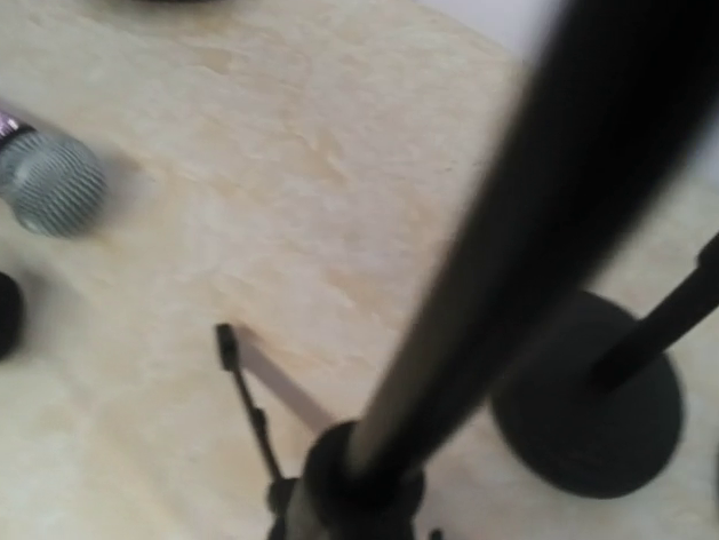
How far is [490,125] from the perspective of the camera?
1.294 ft

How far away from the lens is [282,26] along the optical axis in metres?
0.419

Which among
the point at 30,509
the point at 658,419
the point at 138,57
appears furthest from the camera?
the point at 138,57

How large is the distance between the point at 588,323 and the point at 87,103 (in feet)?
1.061

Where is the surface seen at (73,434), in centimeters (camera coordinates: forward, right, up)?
(22.6, -12.1, -6.9)

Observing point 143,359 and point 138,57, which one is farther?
point 138,57

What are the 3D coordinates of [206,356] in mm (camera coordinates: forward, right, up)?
(260, -70, -39)

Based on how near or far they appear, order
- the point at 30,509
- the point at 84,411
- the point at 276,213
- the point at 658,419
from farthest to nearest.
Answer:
the point at 276,213
the point at 658,419
the point at 84,411
the point at 30,509

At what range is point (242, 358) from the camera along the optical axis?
0.263m

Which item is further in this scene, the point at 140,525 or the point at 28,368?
the point at 28,368

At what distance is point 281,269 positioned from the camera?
295 millimetres

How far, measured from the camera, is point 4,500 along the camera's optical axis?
0.670 ft

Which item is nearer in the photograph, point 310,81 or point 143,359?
point 143,359

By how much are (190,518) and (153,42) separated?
31.9 centimetres

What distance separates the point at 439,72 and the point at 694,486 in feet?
1.053

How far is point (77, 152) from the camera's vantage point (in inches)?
10.13

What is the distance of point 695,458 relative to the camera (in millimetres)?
277

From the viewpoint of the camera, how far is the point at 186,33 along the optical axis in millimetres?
396

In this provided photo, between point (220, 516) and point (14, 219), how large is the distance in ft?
0.555

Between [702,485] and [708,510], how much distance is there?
0.53 inches

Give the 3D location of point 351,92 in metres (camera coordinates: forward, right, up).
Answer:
(0.387, -0.005, 0.121)

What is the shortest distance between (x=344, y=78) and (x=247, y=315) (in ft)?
0.656

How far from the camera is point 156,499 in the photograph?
219 millimetres
